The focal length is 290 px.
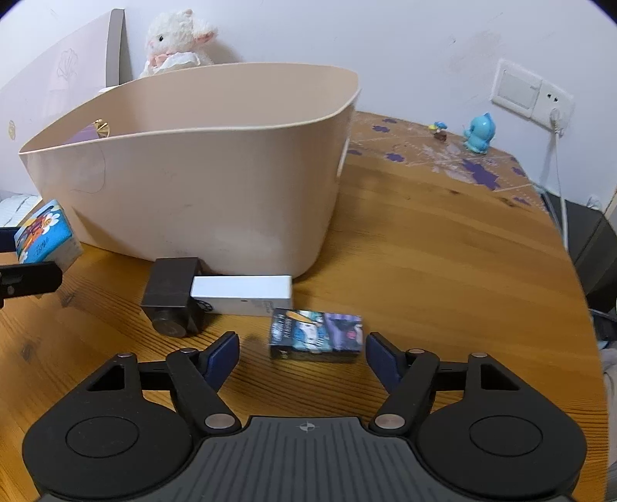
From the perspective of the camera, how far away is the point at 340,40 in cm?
37.9

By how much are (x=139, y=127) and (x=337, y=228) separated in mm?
298

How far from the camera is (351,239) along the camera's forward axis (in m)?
0.239

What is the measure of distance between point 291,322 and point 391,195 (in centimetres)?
19.3

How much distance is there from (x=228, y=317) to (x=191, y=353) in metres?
0.088

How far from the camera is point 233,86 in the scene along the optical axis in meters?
0.263

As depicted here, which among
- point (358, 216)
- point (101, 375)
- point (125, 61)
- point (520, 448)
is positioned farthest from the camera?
point (125, 61)

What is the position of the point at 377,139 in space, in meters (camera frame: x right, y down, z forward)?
(0.102, -0.192, 0.382)

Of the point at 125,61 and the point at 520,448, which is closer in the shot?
the point at 520,448

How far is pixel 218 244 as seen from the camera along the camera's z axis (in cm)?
16.7

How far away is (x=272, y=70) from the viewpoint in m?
0.246

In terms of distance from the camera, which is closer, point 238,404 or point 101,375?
point 101,375

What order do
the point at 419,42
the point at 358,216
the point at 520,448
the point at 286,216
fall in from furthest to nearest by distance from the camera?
the point at 419,42 → the point at 358,216 → the point at 286,216 → the point at 520,448

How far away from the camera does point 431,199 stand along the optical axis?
0.287 metres

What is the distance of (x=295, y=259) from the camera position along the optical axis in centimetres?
18.0

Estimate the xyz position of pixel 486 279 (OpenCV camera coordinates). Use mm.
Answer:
(154, 7, 215)

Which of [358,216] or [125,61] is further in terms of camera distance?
[125,61]

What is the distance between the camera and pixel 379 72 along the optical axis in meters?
0.407

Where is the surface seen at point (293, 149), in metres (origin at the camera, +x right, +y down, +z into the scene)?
(-0.006, -0.053, 0.117)

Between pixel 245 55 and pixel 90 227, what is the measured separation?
1.507 ft

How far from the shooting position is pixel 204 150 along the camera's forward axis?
114mm

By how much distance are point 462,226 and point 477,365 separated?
221 millimetres

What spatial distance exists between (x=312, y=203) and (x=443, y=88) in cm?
43.8
